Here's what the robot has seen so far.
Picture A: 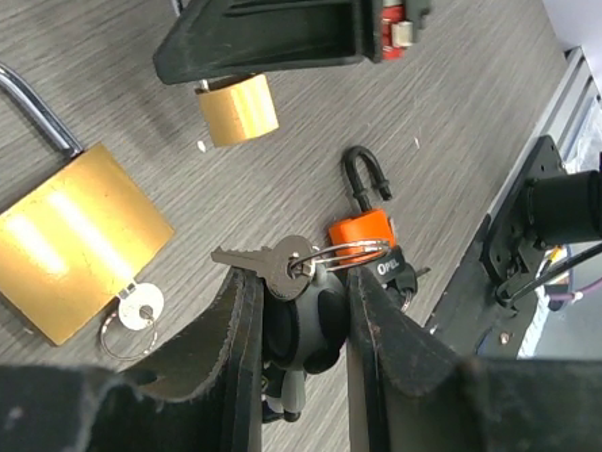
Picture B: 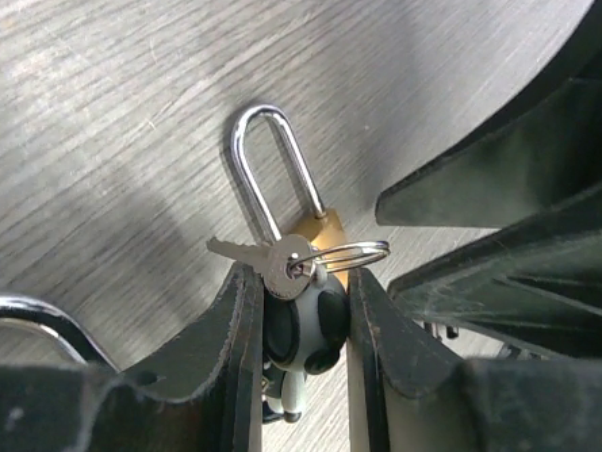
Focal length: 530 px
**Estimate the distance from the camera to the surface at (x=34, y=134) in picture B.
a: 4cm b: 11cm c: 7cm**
b

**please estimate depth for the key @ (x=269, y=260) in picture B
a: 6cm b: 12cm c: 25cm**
b

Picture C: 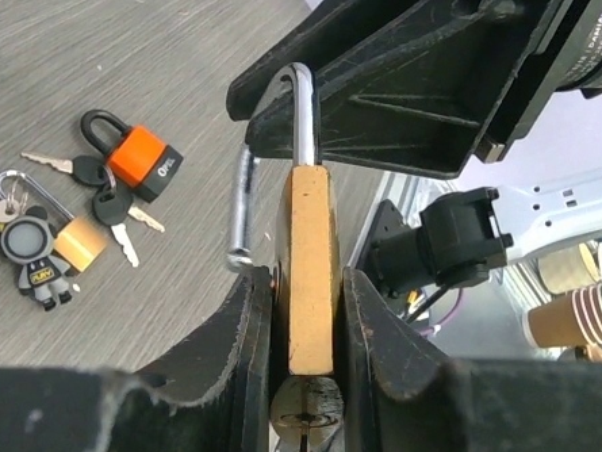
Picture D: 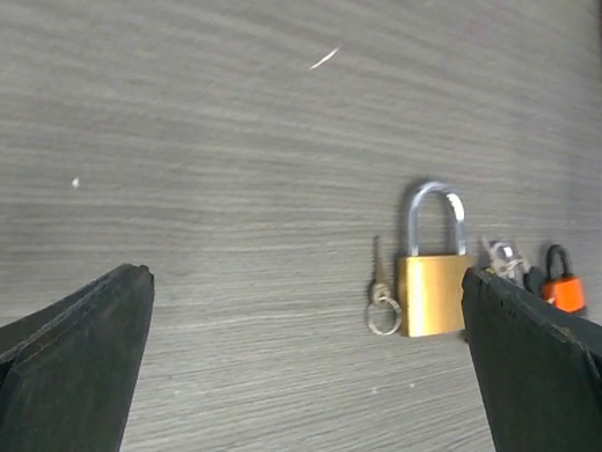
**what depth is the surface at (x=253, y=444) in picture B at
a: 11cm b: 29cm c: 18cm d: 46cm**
a

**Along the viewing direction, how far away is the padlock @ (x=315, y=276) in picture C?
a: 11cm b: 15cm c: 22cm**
a

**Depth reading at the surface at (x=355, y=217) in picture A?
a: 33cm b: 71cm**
a

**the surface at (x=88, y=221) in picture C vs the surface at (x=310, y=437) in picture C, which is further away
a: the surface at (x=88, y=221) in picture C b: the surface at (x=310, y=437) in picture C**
a

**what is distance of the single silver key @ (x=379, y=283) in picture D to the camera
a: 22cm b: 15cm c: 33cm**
c

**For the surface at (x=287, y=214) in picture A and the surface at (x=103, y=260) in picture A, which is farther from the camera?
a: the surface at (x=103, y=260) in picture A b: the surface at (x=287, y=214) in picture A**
b

